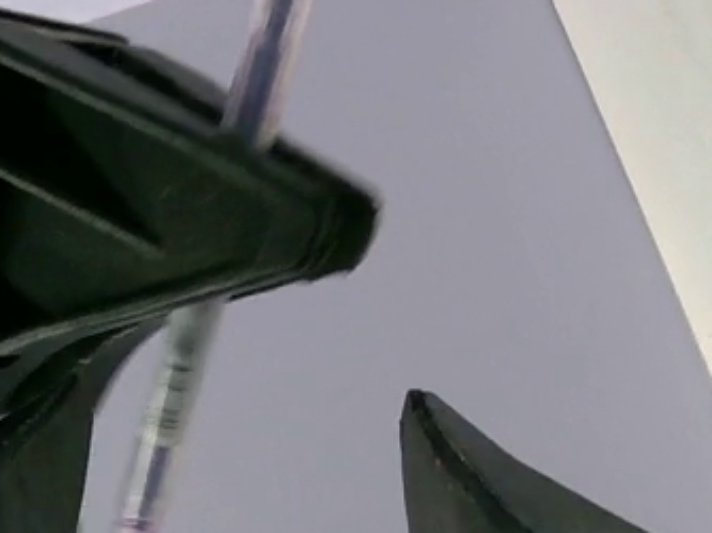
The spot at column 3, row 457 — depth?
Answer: Around 0.099m
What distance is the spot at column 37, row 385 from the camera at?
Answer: Around 0.189m
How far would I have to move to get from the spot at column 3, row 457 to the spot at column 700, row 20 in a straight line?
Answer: Around 0.542m
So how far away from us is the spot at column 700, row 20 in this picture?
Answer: Around 0.543m
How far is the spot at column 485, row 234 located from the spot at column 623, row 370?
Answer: Around 0.162m
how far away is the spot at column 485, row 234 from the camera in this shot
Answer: Around 0.746m
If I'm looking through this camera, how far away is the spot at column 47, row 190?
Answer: Around 0.157m
